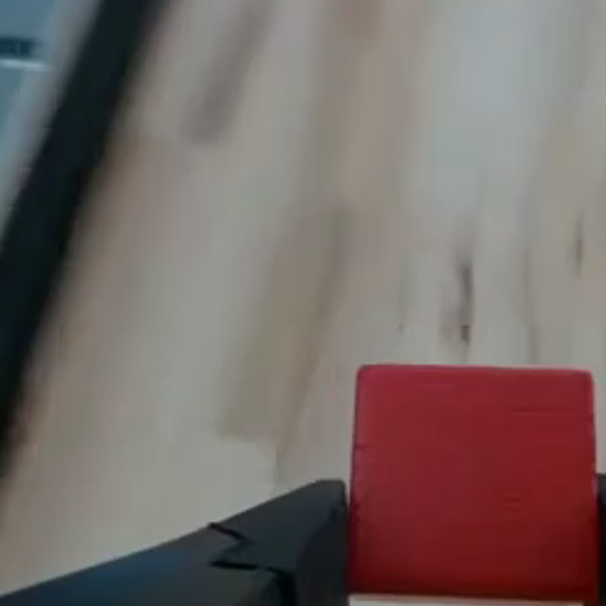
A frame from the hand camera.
### How wide is the small red block from the gripper's point of view?
30 millimeters

### What depth would a depth sensor at the camera report for the small red block?
99 millimeters

